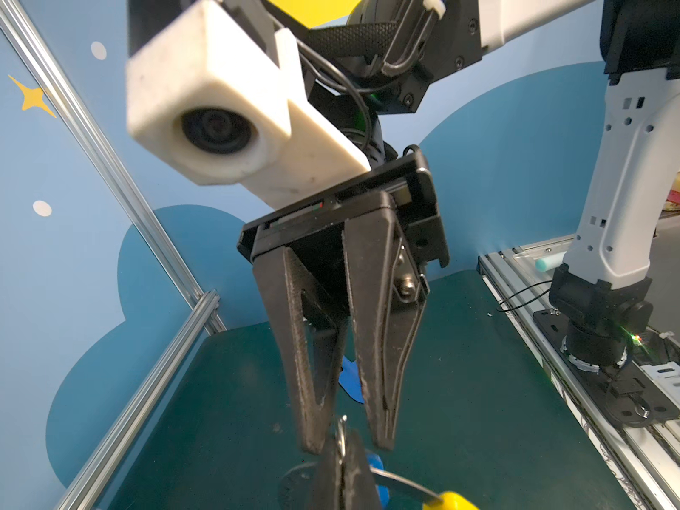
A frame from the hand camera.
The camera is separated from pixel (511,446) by 34.2cm.
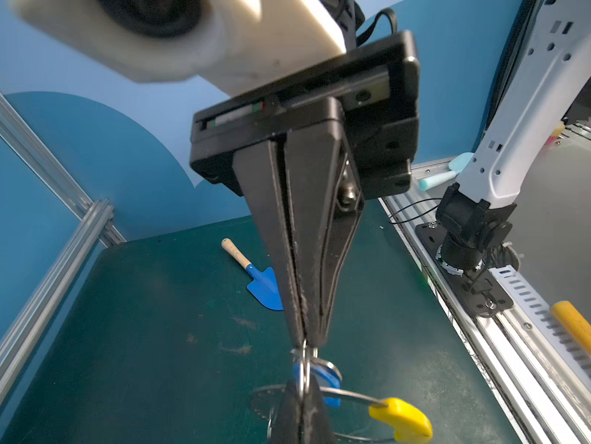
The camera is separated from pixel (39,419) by 36.2cm.
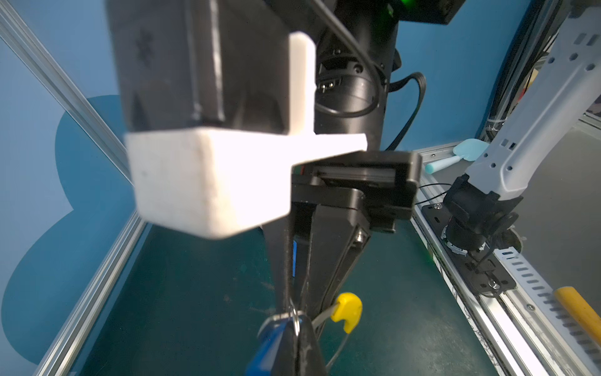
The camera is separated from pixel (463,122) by 58.7cm.
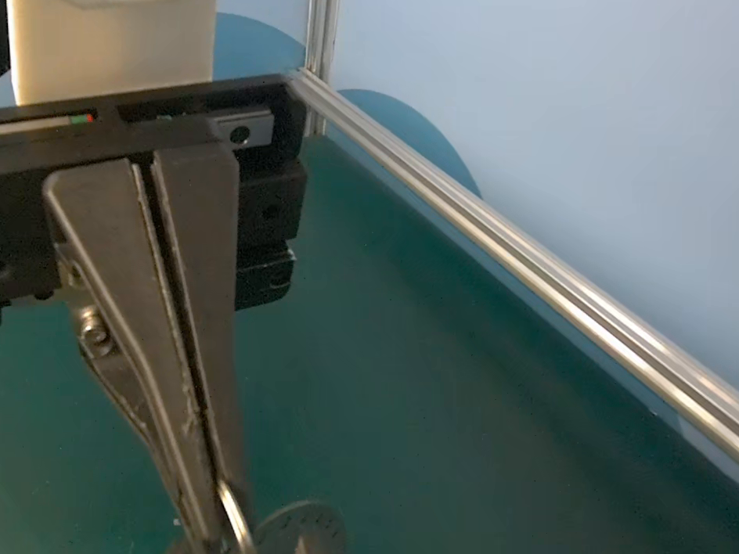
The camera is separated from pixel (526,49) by 61.7cm.
